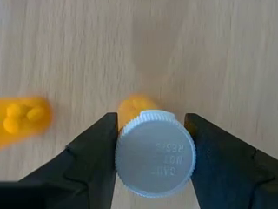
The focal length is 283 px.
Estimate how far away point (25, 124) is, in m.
0.14
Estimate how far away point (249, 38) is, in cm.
14.1
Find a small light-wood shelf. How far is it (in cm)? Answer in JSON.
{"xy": [199, 15], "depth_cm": 14.4}
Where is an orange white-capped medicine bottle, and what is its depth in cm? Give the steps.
Pixel: (153, 152)
Edge pixels: (116, 144), (194, 149)
Span in pixels = √((194 - 116)² + (149 - 144)²) = 78 px
Real span ≈ 2.4 cm
Depth = focal length · real span / span in pixels = 283 · 2.4 / 78 = 8.7 cm
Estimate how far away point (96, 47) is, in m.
0.15
